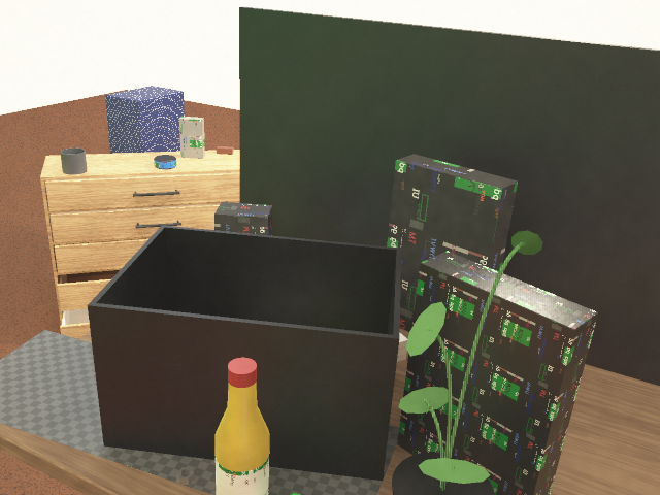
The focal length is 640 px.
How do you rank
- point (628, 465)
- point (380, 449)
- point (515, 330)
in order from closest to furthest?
1. point (515, 330)
2. point (380, 449)
3. point (628, 465)

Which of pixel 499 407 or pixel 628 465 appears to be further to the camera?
pixel 628 465

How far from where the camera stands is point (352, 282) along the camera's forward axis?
1007 millimetres

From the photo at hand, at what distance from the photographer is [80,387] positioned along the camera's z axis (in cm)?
97.9

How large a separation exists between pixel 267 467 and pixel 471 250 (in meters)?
0.507

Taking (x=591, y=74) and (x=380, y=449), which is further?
(x=591, y=74)

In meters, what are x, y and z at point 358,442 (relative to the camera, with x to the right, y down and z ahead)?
(0.036, 0.250, 0.817)

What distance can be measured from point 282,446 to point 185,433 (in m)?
0.130

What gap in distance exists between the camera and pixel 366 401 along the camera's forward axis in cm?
78.9

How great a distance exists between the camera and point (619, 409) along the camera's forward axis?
1.003m

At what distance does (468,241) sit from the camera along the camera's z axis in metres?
1.039

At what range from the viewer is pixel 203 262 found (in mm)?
1022

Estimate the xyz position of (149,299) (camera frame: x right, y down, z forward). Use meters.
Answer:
(-0.274, 0.079, 0.965)

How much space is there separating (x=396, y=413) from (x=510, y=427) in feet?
0.811

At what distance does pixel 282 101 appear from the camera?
52.39 inches

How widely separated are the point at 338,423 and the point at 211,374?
0.171 metres

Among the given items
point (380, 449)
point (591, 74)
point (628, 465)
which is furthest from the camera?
point (591, 74)

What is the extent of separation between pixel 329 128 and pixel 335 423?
67.9 centimetres

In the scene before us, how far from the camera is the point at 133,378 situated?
815mm

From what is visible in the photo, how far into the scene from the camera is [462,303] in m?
0.753

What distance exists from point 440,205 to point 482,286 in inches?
13.34

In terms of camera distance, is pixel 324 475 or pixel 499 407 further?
pixel 324 475

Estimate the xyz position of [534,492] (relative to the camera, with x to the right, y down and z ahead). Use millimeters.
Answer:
(241, 288, 751)
